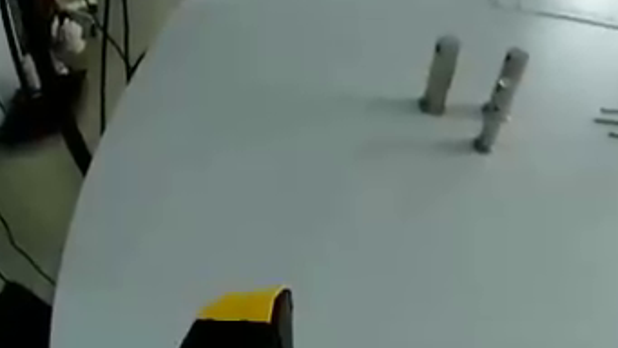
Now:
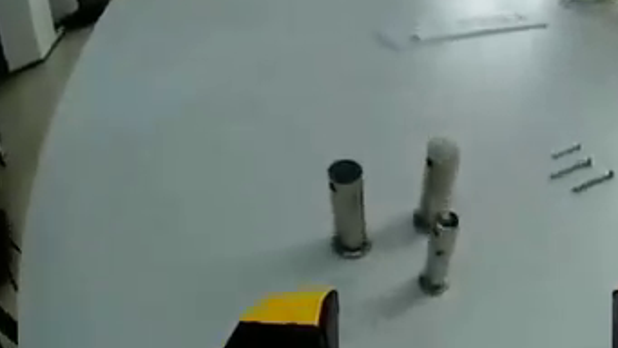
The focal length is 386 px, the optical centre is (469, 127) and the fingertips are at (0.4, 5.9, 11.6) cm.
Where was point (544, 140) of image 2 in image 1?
[600, 100]
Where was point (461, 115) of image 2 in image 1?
[539, 64]
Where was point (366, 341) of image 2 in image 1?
[423, 163]
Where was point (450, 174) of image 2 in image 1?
[519, 72]
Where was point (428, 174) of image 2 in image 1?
[504, 68]
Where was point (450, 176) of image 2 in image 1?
[518, 74]
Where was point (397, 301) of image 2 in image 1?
[454, 148]
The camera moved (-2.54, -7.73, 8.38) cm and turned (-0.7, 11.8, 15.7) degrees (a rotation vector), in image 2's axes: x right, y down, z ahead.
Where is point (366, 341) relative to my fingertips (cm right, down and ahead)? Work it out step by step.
Same point in image 1: (423, 163)
Lens distortion: too large to triangulate
Depth by eye: about 18.3 cm
Right of the camera: about -5.6 cm
Down from the camera: about 11.8 cm
Offset = (right, down, depth) - fingertips = (-5.6, 11.8, 18.3) - (0.4, 5.9, 11.6) = (-6.0, 5.9, 6.7) cm
Between the fingers? no
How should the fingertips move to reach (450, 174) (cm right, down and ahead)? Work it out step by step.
Same point in image 1: (519, 72)
Lens distortion: small
Without the rotation = (519, 72) rotated by (0.7, -11.8, -15.7) degrees = (423, 67)
Shift in y = 67 - 174 = -107 px
Pixels from centre = 67 - 127 = -60 px
Depth = (focal length * move down - pixels from centre * move ahead) / shift = (386 * (-7.73) - (-60) * 8.38) / (-107) = (-2983.78 - (-502.8)) / (-107) = -2480.98 / (-107) = 23.2 cm
Right of the camera = (x - centre x) * depth / focal length = (450 - 469) * 23.2 / 386 = -1.1 cm
Down from the camera = (y - centre y) * depth / focal length = (174 - 127) * 23.2 / 386 = 2.8 cm
Offset = (right, down, depth) - fingertips = (-1.1, 2.8, 23.2) - (0.4, 5.9, 11.6) = (-1.5, -3.1, 11.6) cm
Between the fingers? no
